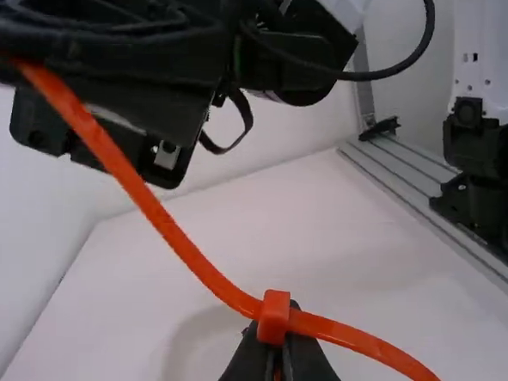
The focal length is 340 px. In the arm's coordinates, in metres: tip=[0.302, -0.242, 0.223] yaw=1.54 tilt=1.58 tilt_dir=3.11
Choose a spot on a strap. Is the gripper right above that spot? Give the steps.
Strap: pixel (236, 95)
Where the gripper would land: below the picture
Error right in the picture ≈ -0.007 m
Error up in the picture ≈ 0.111 m
Picture right, in the arm's axes = (cos(yaw), sin(yaw)) = (cos(1.54), sin(1.54)) = (0.031, 1.000)
Picture up, in the arm's axes = (-sin(yaw), cos(yaw)) = (-1.000, 0.031)
Move = error right · picture right + error up · picture up = -0.007 · (0.031, 1.000) + 0.111 · (-1.000, 0.031) = (-0.111, -0.004) m
Goal = tip + move = (0.302, -0.242) + (-0.111, -0.004) = (0.191, -0.246) m
Distance to move = √((-0.111)² + (-0.004)²) = 0.111 m
Lined up (within 0.02 m)? 0.111 ≥ 0.02, so no
